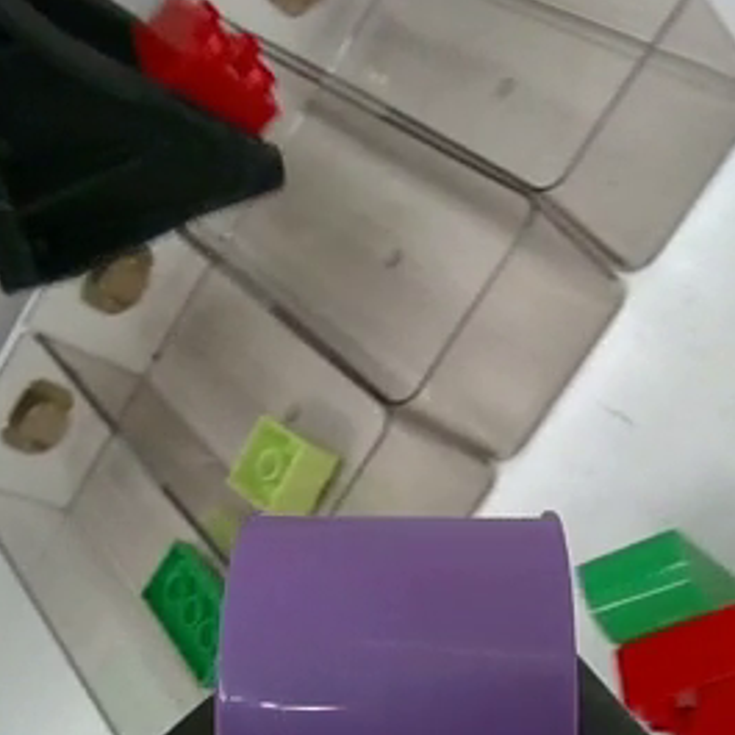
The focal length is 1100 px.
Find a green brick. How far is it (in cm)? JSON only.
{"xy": [653, 583], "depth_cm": 29.5}
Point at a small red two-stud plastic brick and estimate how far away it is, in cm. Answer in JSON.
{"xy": [203, 62], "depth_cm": 29.9}
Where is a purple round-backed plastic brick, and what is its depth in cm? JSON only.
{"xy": [392, 647], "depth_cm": 9.9}
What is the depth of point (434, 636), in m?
0.100
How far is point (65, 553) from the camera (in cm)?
54.0
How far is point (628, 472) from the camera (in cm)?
36.0
